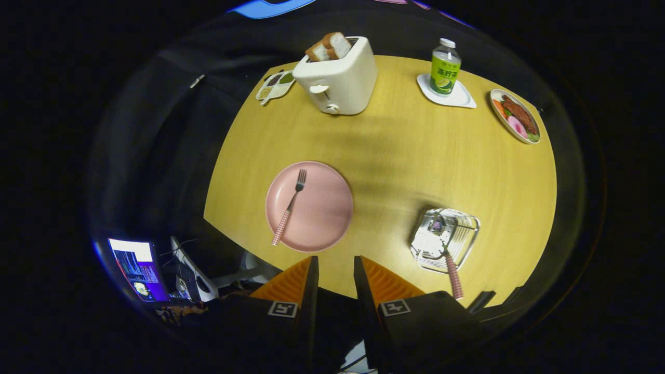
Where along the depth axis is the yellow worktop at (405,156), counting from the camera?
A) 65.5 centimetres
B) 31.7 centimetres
B)
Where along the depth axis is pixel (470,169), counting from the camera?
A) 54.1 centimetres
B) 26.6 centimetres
B)
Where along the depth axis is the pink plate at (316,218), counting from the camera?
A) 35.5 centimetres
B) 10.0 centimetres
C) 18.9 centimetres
A)
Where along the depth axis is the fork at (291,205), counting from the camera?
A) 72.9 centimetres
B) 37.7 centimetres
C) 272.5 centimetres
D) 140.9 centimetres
B)
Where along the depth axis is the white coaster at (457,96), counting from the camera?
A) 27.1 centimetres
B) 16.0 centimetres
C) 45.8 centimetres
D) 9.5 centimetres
A)
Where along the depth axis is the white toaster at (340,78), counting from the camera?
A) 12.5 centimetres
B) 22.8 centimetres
B)
